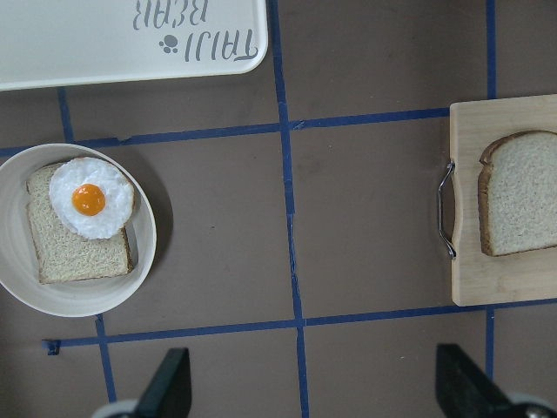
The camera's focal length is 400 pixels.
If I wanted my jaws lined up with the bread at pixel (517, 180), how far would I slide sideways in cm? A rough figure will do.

right by 25

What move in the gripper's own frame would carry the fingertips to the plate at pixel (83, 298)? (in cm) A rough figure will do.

left by 25, down by 8, forward by 31

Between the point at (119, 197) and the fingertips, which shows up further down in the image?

the fingertips

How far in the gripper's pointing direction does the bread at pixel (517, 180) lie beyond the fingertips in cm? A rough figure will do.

30

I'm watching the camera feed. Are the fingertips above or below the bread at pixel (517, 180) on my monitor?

below

